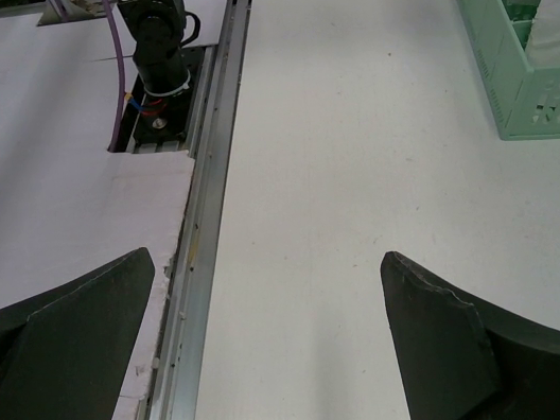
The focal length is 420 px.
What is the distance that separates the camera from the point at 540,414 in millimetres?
59

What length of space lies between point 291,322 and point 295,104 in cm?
29.1

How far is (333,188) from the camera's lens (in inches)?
17.39

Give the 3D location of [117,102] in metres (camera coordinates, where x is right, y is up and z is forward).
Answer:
(-0.234, 0.155, 0.599)

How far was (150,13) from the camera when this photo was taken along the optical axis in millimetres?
470

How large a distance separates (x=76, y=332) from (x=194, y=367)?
0.27 m

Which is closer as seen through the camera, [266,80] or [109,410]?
[109,410]

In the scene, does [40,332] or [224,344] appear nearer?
[40,332]

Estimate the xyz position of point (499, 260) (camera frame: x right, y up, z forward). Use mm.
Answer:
(195, -45, 365)

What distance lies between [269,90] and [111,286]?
47.9 cm

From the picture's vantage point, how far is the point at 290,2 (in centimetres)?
69.7

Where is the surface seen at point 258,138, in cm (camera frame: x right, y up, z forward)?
(-2.6, 8.7, 50.6)

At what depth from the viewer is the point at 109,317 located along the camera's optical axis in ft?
0.38

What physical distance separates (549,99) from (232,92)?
379mm

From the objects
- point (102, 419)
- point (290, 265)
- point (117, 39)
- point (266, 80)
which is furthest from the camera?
point (266, 80)

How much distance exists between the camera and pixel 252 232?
42.2 cm

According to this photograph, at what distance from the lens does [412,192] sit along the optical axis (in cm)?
42.4

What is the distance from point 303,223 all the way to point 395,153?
13.4 centimetres

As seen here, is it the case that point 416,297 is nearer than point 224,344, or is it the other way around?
point 416,297

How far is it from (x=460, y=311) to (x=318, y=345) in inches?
10.55

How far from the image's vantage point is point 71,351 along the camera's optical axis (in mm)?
94

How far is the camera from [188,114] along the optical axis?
546mm

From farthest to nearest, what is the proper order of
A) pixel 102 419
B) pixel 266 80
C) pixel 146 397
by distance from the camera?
pixel 266 80
pixel 146 397
pixel 102 419
